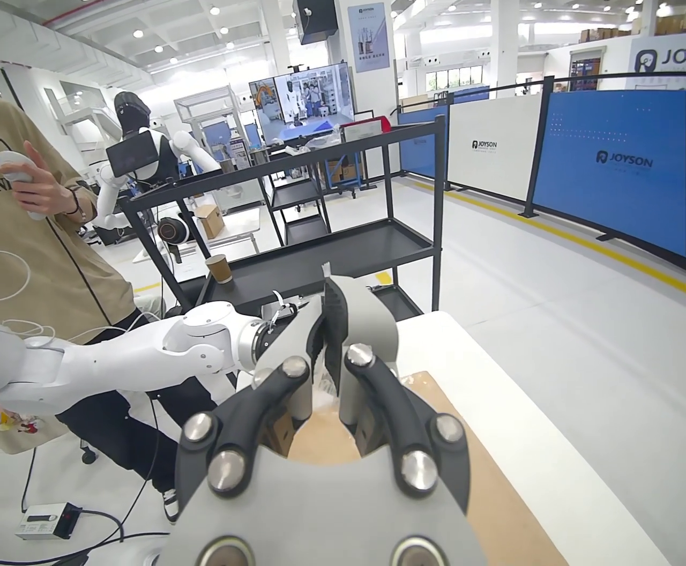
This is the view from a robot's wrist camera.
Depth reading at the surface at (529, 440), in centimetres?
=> approx. 41.7 centimeters
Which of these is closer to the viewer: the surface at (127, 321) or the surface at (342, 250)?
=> the surface at (127, 321)
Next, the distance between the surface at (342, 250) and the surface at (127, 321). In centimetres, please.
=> approx. 64.3 centimeters
